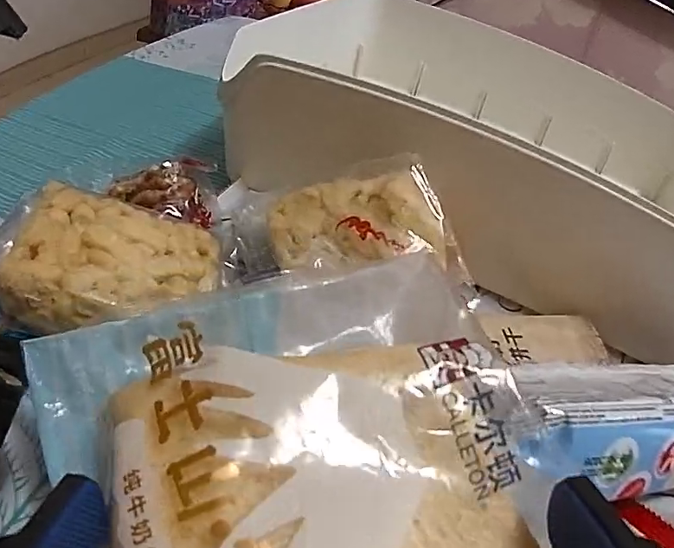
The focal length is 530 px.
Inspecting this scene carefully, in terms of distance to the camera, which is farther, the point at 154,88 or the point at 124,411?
the point at 154,88

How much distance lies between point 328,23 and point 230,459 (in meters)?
0.305

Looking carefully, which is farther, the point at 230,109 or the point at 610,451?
the point at 230,109

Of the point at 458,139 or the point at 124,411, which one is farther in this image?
the point at 458,139

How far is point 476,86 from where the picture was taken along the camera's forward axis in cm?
41.7

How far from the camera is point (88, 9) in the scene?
6.317ft

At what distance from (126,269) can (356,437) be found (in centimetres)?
10.1

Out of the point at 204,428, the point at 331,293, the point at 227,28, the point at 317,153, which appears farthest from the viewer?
the point at 227,28

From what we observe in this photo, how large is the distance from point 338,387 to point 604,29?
1.349 metres

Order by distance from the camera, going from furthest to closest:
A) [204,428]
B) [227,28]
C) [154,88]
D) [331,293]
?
[227,28] → [154,88] → [331,293] → [204,428]

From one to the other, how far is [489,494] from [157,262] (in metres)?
0.128

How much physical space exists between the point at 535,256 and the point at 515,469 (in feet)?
0.479

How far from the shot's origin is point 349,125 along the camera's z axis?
0.230m

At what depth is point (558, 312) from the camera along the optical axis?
24.7cm

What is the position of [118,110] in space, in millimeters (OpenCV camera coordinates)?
(-151, -117, 336)

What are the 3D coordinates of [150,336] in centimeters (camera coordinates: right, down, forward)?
(-4.4, 1.4, 12.0)

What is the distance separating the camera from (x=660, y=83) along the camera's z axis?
1101 mm

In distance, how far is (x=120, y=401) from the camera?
0.353ft

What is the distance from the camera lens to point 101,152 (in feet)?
0.959

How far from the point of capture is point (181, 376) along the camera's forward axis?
0.360 feet

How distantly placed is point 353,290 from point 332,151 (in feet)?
0.417

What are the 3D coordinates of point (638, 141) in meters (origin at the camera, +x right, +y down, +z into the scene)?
(0.253, -0.117, 0.385)

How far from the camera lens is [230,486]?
0.094 metres
